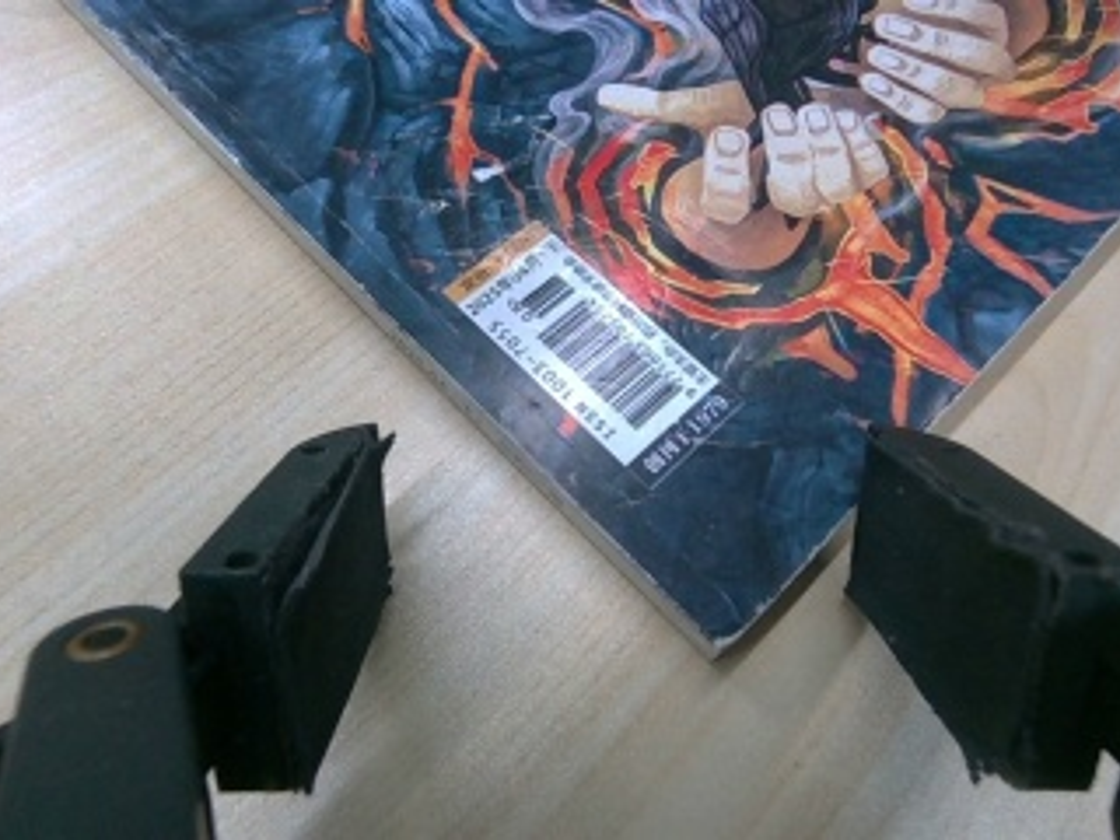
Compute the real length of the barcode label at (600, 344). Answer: About 40 mm.
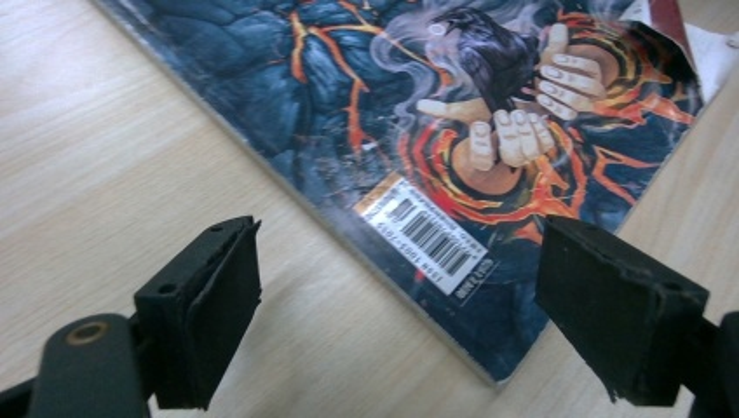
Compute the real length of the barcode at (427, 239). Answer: About 42 mm.
